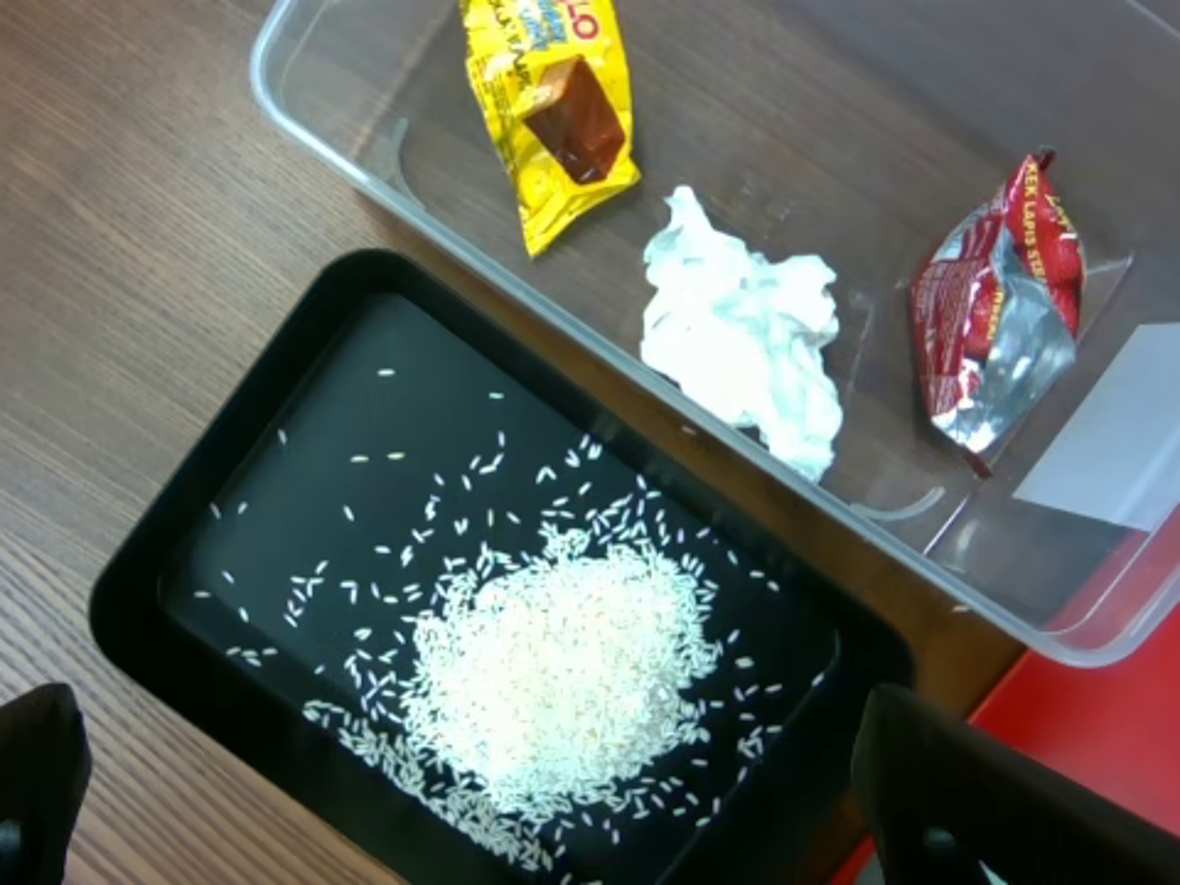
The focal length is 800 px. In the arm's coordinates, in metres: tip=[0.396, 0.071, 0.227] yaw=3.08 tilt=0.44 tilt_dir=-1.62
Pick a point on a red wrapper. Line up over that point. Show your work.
Red wrapper: at (999, 283)
Where the gripper would land: (480, 517)
Error right in the picture ~ 0.182 m
Error up in the picture ~ 0.088 m
Picture right, in the arm's axes = (cos(yaw), sin(yaw)) = (cos(3.08), sin(3.08)) = (-0.998, 0.062)
Picture up, in the arm's axes = (-sin(yaw), cos(yaw)) = (-0.062, -0.998)
Move = error right * picture right + error up * picture up = 0.182 * (-0.998, 0.062) + 0.088 * (-0.062, -0.998) = (-0.187, -0.077) m
New position = tip + move = (0.396, 0.071) + (-0.187, -0.077) = (0.209, -0.006) m
Distance to move = sqrt((-0.187)**2 + (-0.077)**2) = 0.202 m
Lined up already (within 0.02 m)? 0.202 >= 0.02, so no
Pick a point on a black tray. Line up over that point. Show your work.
Black tray: at (244, 524)
Where the gripper would land: (480, 517)
Error right in the picture ~ -0.099 m
Error up in the picture ~ -0.004 m
Picture right, in the arm's axes = (cos(yaw), sin(yaw)) = (cos(3.08), sin(3.08)) = (-0.998, 0.062)
Picture up, in the arm's axes = (-sin(yaw), cos(yaw)) = (-0.062, -0.998)
Move = error right * picture right + error up * picture up = -0.099 * (-0.998, 0.062) + (-0.004) * (-0.062, -0.998) = (0.099, -0.002) m
New position = tip + move = (0.396, 0.071) + (0.099, -0.002) = (0.495, 0.069) m
Distance to move = sqrt(0.099**2 + (-0.002)**2) = 0.099 m
Lined up already (within 0.02 m)? 0.099 >= 0.02, so no
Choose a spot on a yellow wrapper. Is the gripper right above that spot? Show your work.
Yellow wrapper: at (529, 35)
Where the gripper would land: (480, 517)
Error right in the picture ~ 0.016 m
Error up in the picture ~ 0.170 m
Picture right, in the arm's axes = (cos(yaw), sin(yaw)) = (cos(3.08), sin(3.08)) = (-0.998, 0.062)
Picture up, in the arm's axes = (-sin(yaw), cos(yaw)) = (-0.062, -0.998)
Move = error right * picture right + error up * picture up = 0.016 * (-0.998, 0.062) + 0.170 * (-0.062, -0.998) = (-0.027, -0.169) m
New position = tip + move = (0.396, 0.071) + (-0.027, -0.169) = (0.369, -0.098) m
Distance to move = sqrt((-0.027)**2 + (-0.169)**2) = 0.171 m
Lined up (within 0.02 m)? 0.171 >= 0.02, so no
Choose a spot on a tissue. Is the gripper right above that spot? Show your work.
Tissue: at (741, 310)
Where the gripper would land: (480, 517)
Error right in the picture ~ 0.096 m
Error up in the picture ~ 0.081 m
Picture right, in the arm's axes = (cos(yaw), sin(yaw)) = (cos(3.08), sin(3.08)) = (-0.998, 0.062)
Picture up, in the arm's axes = (-sin(yaw), cos(yaw)) = (-0.062, -0.998)
Move = error right * picture right + error up * picture up = 0.096 * (-0.998, 0.062) + 0.081 * (-0.062, -0.998) = (-0.101, -0.075) m
New position = tip + move = (0.396, 0.071) + (-0.101, -0.075) = (0.295, -0.004) m
Distance to move = sqrt((-0.101)**2 + (-0.075)**2) = 0.126 m
Lined up (within 0.02 m)? 0.126 >= 0.02, so no
